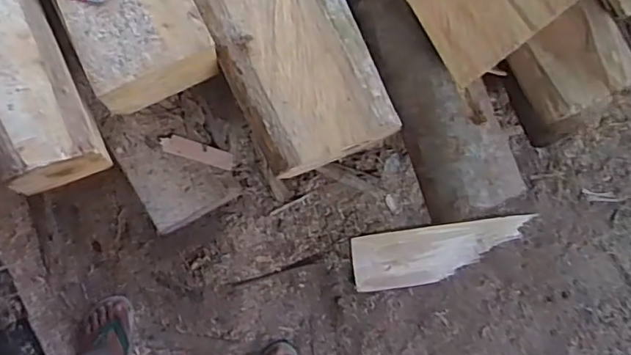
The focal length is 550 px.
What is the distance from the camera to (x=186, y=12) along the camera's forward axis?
84.7 cm

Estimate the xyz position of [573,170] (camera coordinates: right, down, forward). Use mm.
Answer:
(634, -17, 1347)

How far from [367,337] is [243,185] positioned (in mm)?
494

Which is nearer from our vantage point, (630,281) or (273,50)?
(273,50)

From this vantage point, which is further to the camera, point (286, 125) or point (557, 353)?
point (557, 353)

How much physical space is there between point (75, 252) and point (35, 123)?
2.317 ft

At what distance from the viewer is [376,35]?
1000 millimetres

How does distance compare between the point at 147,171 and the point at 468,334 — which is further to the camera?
the point at 468,334

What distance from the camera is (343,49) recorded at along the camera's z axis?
86.3 cm

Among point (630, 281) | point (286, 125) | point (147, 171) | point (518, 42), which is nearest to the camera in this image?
point (518, 42)

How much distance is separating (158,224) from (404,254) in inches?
23.01

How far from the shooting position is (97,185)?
142.4 centimetres

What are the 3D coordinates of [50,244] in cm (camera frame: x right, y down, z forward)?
(-67.9, 17.2, 140.6)

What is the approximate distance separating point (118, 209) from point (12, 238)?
271mm

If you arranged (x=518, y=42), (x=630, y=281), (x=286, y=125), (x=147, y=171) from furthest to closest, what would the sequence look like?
1. (x=630, y=281)
2. (x=147, y=171)
3. (x=286, y=125)
4. (x=518, y=42)

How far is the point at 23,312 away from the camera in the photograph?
136.7cm

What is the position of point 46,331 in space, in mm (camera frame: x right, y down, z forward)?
(-670, 385, 1366)

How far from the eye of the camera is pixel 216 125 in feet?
3.918

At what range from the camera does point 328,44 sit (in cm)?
86.1

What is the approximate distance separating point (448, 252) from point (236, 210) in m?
0.529

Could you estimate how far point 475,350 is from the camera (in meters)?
1.360

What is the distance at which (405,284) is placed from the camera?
134.3 centimetres

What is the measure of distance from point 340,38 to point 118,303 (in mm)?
877
